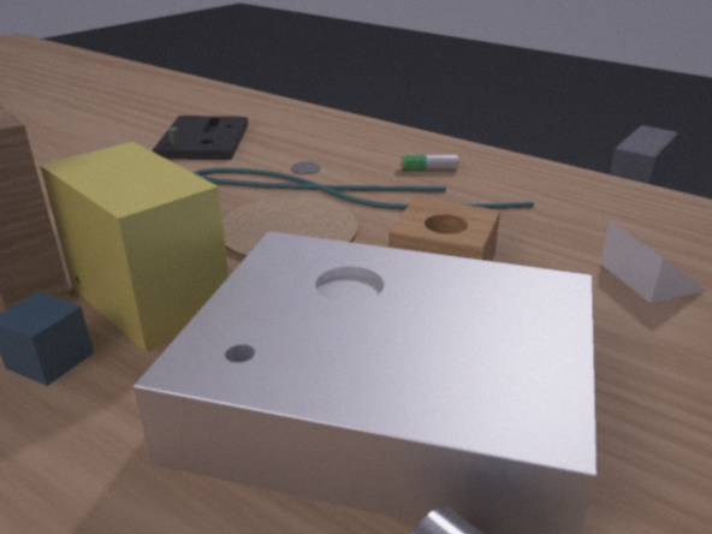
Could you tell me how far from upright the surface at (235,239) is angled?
90°
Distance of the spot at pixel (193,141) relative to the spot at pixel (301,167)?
0.112 meters
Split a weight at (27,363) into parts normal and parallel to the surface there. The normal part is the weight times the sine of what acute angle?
0°
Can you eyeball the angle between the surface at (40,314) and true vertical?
90°
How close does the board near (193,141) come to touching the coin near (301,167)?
0.059 meters
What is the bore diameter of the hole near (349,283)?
0.036 meters
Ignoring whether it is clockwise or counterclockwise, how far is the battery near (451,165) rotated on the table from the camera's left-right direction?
1°
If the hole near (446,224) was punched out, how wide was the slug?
0.028 meters
